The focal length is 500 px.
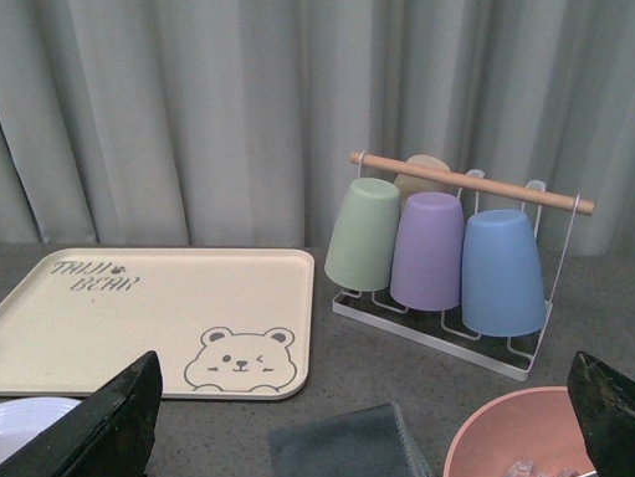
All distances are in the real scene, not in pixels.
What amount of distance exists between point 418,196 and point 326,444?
25.2 cm

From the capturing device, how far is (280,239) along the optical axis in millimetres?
738

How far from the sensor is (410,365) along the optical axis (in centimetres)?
51.5

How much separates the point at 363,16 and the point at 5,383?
564 mm

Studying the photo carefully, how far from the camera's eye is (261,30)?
0.592 meters

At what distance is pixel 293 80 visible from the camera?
638mm

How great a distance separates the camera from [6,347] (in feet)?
1.803

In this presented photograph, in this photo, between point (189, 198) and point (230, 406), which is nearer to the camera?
point (230, 406)

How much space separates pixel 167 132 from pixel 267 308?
277 millimetres

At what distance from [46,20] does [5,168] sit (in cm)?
21.7

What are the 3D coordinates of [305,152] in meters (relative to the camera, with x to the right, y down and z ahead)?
(-0.017, -0.120, 0.697)

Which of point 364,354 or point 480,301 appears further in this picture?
point 364,354

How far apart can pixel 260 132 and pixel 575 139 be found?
0.433 meters

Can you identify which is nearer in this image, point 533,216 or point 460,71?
point 533,216

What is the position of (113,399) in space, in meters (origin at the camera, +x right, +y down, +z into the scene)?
(-0.034, 0.027, 0.081)

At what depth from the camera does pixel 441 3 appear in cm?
59.4

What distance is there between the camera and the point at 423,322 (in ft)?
1.843

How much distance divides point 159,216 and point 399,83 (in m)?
0.386

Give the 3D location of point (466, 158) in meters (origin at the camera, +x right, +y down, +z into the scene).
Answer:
(0.213, -0.114, 0.712)

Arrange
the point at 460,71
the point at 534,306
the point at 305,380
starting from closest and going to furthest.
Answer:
the point at 534,306 < the point at 305,380 < the point at 460,71

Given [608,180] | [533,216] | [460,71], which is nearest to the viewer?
[533,216]

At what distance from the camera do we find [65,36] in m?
0.621

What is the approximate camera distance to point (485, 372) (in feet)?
1.656
